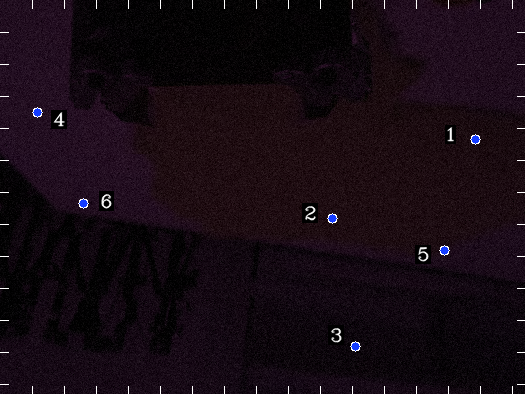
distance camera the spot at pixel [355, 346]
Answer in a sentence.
It's about 135.1 cm away.
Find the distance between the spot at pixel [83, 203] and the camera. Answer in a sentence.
The spot at pixel [83, 203] sits about 47.2 cm away.
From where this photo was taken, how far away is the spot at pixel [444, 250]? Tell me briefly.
55.8 cm or so.
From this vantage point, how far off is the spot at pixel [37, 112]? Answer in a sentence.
The spot at pixel [37, 112] sits about 29.6 cm away.
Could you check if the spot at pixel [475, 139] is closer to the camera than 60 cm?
yes
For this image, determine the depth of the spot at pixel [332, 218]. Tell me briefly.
Depth: 46.8 cm.
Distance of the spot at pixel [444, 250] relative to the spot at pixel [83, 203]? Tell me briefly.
Looks like 53.3 cm.
